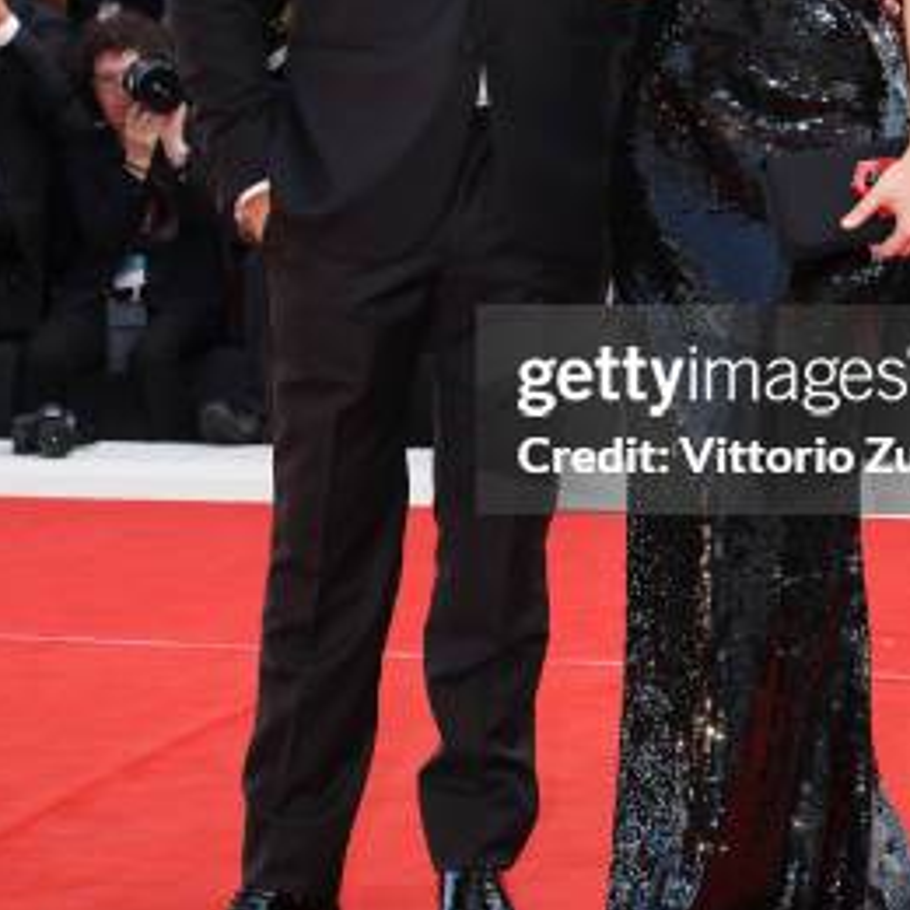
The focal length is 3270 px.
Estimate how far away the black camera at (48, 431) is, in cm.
685.5
